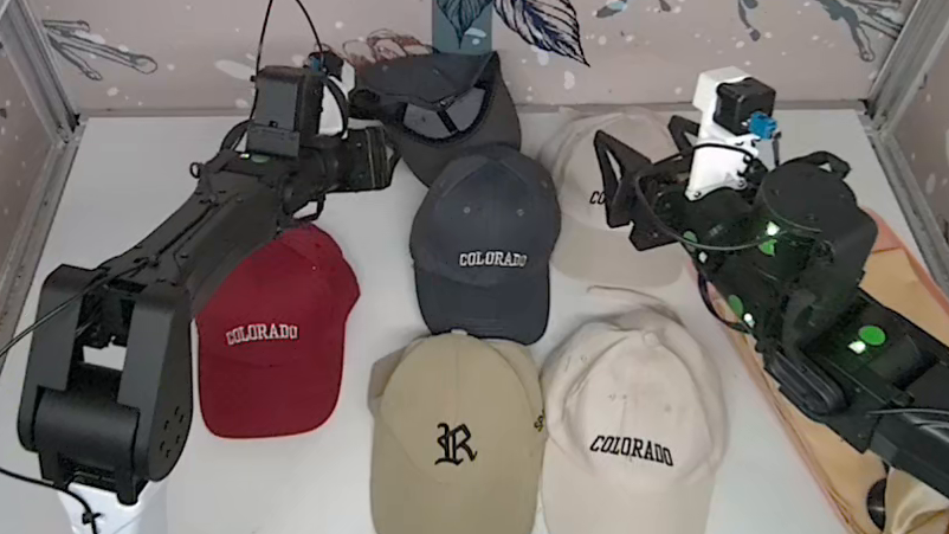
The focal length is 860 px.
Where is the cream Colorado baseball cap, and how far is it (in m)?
(637, 419), 0.862 m
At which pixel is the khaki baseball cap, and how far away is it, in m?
(457, 418), 0.858 m
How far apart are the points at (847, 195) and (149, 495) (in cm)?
48.5
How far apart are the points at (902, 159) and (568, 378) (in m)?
0.664
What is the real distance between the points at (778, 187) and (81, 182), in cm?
93.1
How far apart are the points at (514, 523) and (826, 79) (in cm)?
78.9
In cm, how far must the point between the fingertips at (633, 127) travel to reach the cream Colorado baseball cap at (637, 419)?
32.0
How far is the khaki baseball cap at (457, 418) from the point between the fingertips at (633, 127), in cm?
34.5
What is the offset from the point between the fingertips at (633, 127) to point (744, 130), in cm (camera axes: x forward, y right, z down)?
-13.8, 4.3, 1.1
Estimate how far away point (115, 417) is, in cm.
53.2
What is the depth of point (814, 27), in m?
1.203
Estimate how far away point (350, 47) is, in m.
1.209
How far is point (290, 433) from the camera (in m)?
0.912
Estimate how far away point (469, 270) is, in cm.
98.8
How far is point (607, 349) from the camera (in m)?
0.877
